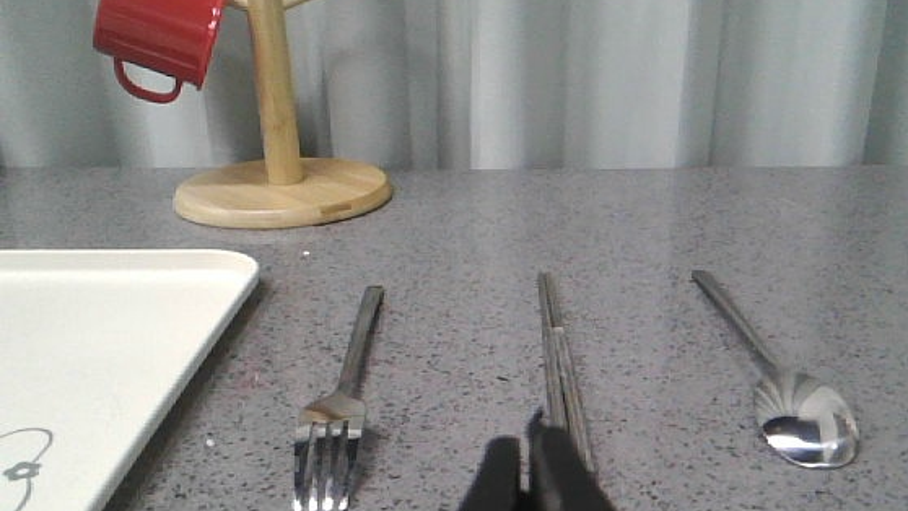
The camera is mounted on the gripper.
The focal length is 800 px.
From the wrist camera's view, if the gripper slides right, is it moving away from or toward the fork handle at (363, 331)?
away from
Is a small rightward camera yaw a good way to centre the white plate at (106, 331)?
no
